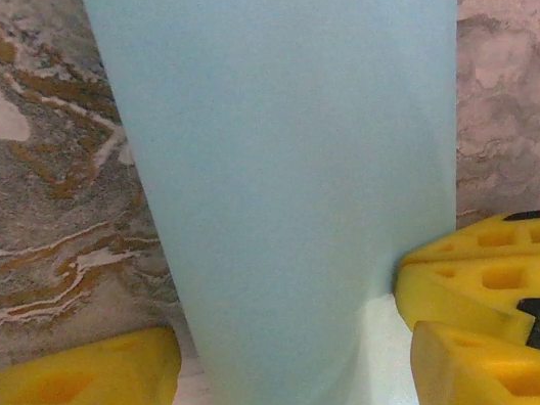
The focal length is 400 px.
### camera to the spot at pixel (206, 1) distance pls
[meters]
0.071 meters

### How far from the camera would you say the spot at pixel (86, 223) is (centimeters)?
7.8 centimeters

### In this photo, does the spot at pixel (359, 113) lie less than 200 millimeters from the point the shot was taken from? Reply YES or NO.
YES

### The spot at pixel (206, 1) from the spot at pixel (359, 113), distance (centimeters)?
4.2 centimeters

